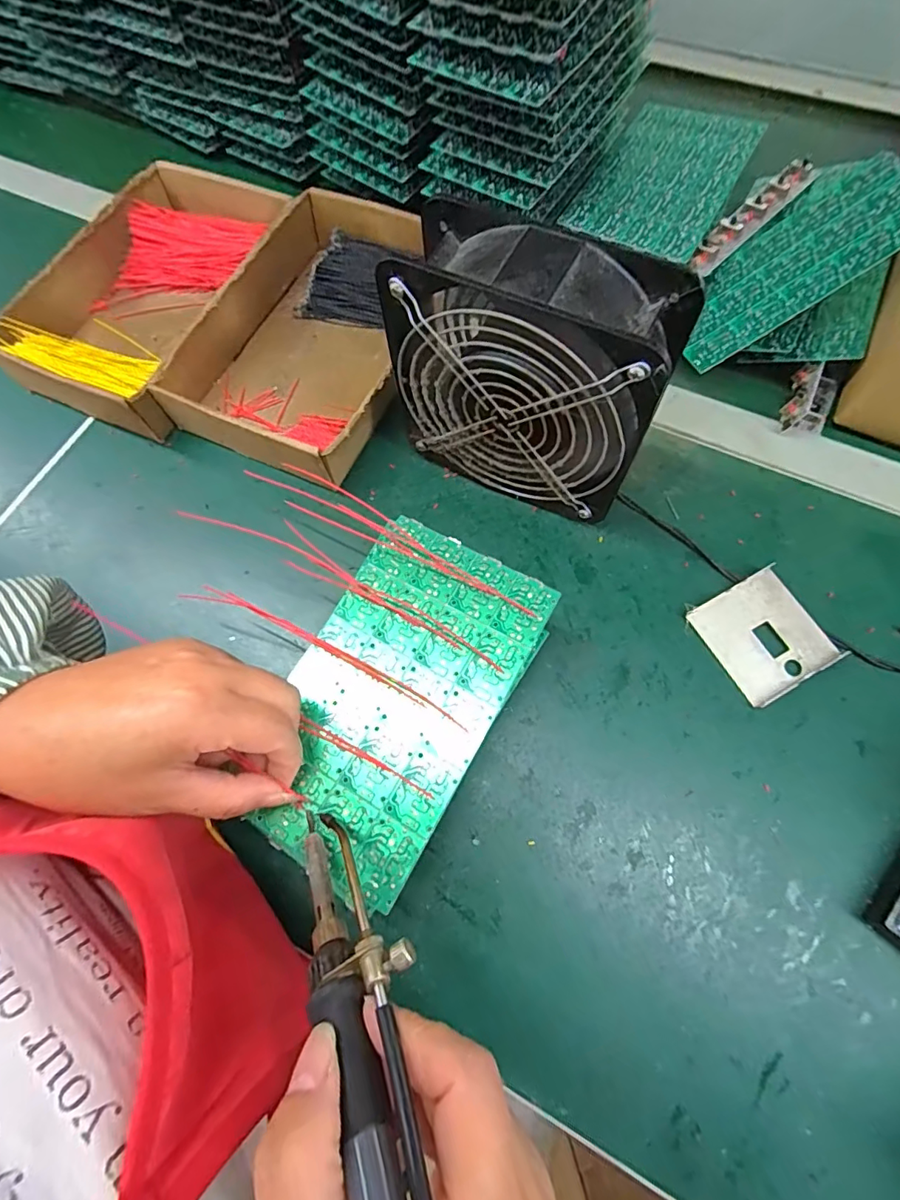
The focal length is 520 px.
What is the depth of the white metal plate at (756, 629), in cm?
32.4
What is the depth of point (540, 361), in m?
0.279
